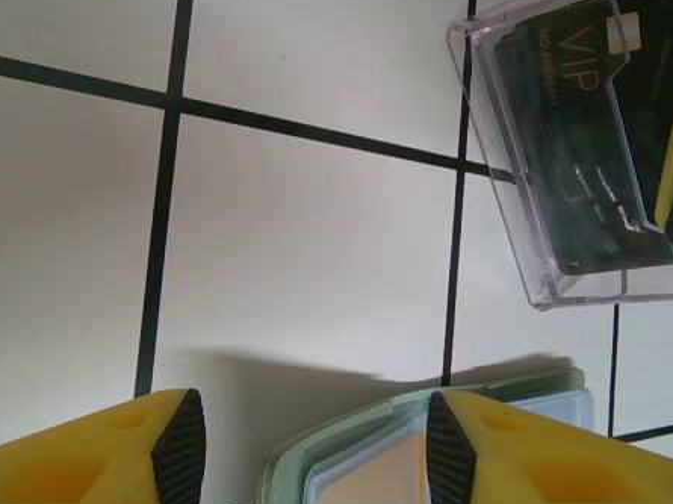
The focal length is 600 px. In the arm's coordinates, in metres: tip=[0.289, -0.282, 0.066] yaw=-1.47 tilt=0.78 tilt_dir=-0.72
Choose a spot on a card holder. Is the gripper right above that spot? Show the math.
Card holder: at (371, 500)
Where the gripper would land: (171, 353)
Gap right in the picture ≈ 0.059 m
Gap up in the picture ≈ -0.048 m
Picture right, in the arm's axes = (cos(yaw), sin(yaw)) = (cos(-1.47), sin(-1.47)) = (0.101, -0.995)
Picture up, in the arm's axes = (-sin(yaw), cos(yaw)) = (0.995, 0.101)
Move = gap right × picture right + gap up × picture up = 0.059 × (0.101, -0.995) + (-0.048) × (0.995, 0.101) = (-0.042, -0.064) m
New position = tip + move = (0.289, -0.282) + (-0.042, -0.064) = (0.247, -0.346) m
Distance to move = √((-0.042)² + (-0.064)²) = 0.077 m
Lined up (within 0.02 m)? 0.077 ≥ 0.02, so no
